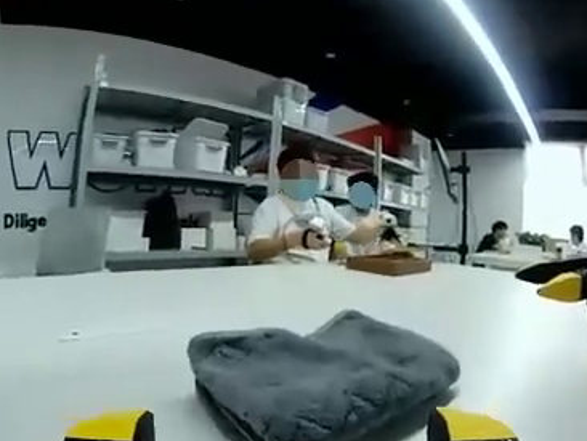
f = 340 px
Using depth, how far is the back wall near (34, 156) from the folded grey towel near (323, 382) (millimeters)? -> 2735
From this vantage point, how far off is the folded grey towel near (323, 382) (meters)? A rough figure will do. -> 0.24
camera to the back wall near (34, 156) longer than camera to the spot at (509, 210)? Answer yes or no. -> No
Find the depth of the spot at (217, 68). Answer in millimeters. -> 3134
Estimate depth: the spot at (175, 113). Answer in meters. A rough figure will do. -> 2.55
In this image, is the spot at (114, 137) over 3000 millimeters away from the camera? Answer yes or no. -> No
